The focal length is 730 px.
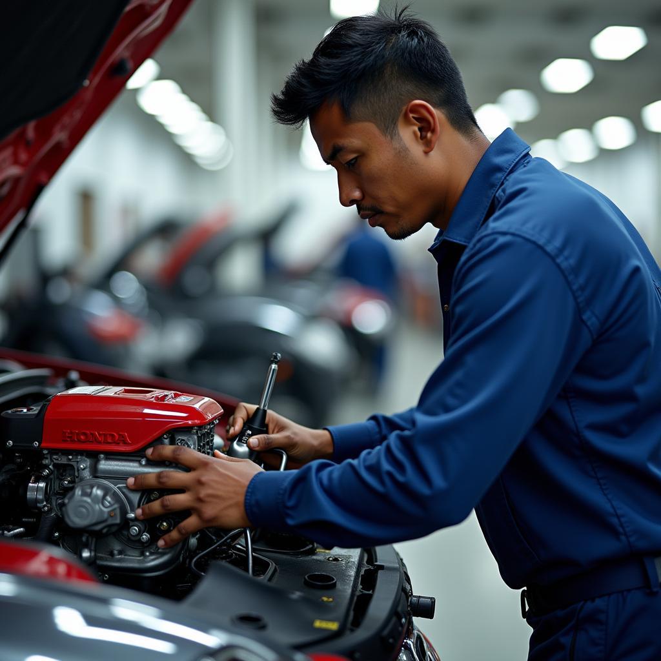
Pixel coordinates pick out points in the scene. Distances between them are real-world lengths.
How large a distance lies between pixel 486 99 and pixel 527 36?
15.6ft

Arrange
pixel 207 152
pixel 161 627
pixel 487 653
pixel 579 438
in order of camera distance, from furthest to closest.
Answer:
pixel 207 152 > pixel 487 653 > pixel 579 438 > pixel 161 627

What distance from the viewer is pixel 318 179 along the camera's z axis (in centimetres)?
2247

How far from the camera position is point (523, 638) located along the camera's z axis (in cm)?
268

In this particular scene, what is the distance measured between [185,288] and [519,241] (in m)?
5.89

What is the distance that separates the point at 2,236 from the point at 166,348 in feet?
10.4

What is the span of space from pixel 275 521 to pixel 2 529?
2.15 feet

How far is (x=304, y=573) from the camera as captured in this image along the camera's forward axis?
4.72 ft

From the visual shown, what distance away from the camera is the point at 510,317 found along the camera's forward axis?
1043 millimetres

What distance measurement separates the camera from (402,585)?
1432 millimetres

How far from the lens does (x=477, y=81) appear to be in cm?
1455

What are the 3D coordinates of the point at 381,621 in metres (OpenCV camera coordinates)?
(0.09, 0.49, 1.22)

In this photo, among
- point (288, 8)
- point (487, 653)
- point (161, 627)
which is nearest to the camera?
point (161, 627)

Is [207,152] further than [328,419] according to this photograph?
Yes

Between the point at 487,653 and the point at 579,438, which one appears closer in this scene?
the point at 579,438

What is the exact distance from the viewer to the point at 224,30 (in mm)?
9203

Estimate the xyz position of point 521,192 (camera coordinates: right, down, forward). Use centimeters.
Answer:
(32, -23, 120)

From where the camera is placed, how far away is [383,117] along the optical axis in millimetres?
1260

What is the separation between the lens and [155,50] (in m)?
2.14

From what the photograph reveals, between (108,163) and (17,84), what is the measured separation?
15.1 m

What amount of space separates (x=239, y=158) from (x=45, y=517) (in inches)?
302

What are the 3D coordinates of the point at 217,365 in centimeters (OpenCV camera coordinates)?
(-79, 24, 509)

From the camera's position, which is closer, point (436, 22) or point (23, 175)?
point (23, 175)
